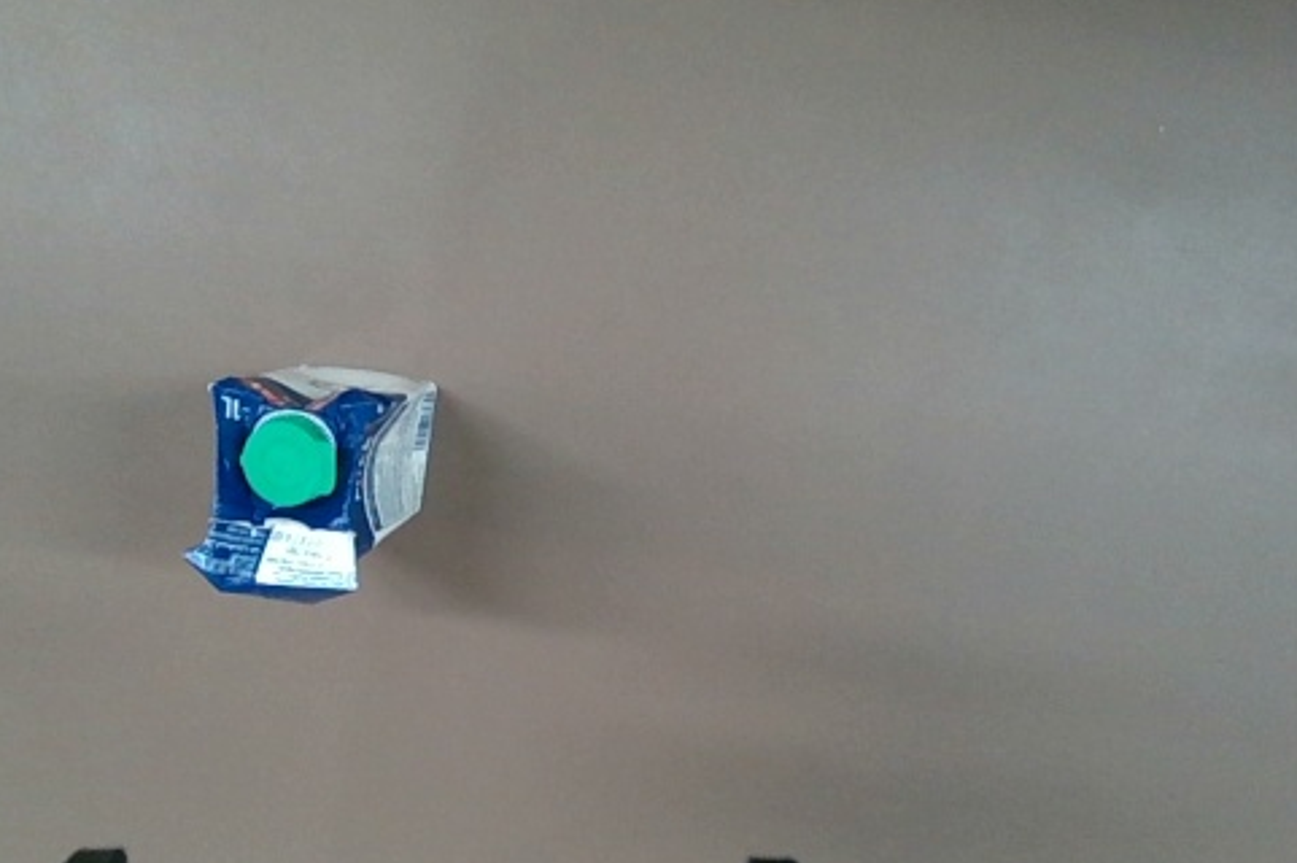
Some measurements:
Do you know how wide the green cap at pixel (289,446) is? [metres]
approx. 0.034 m

